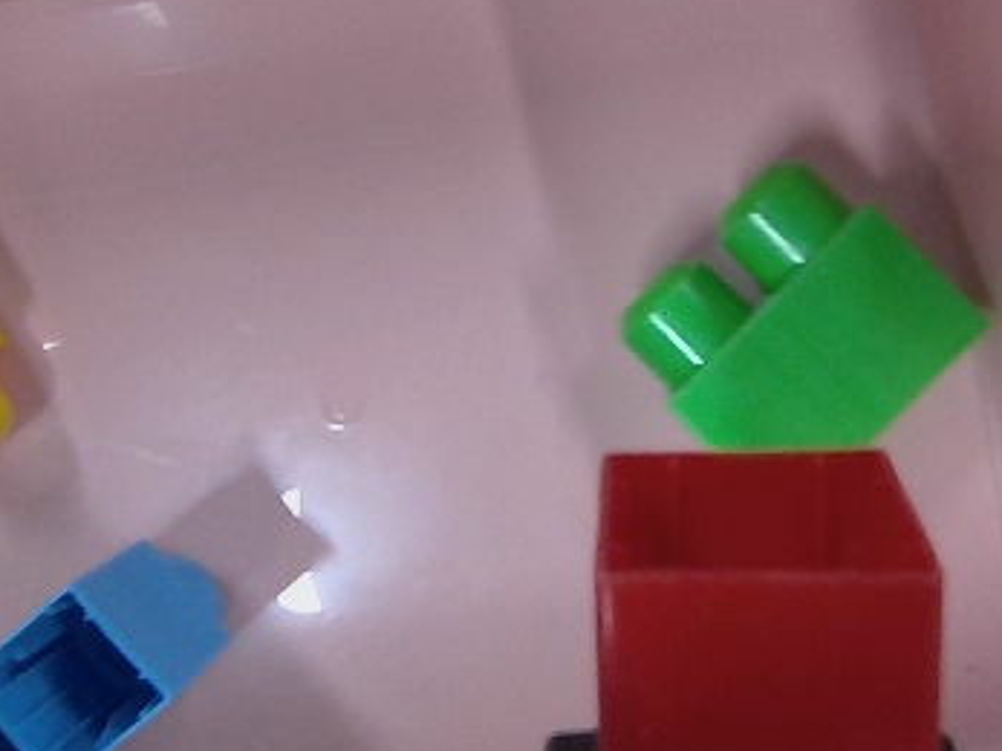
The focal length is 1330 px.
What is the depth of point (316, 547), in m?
0.327
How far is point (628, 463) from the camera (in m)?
0.147
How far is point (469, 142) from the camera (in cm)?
31.9
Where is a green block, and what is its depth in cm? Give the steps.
Pixel: (859, 322)
Endpoints: (695, 432), (899, 228)
Apparent span = √((899 − 695)² + (432 − 228)²) = 288 px
True span ≈ 6.3 cm
Depth = focal length × true span / apparent span = 1330 × 6.3 / 288 = 29.1 cm
